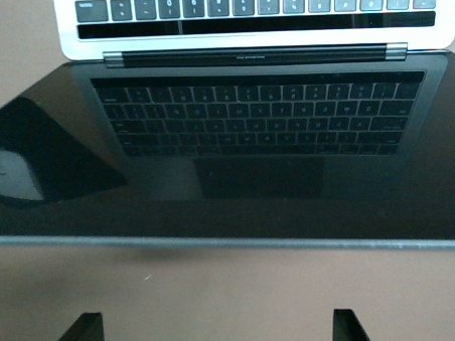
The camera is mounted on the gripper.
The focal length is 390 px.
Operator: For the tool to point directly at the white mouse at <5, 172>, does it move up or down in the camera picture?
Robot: up
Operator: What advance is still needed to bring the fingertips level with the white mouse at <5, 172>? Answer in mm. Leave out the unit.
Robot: 14
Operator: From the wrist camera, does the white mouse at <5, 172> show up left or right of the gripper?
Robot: left
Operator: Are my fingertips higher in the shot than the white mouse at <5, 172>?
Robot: no
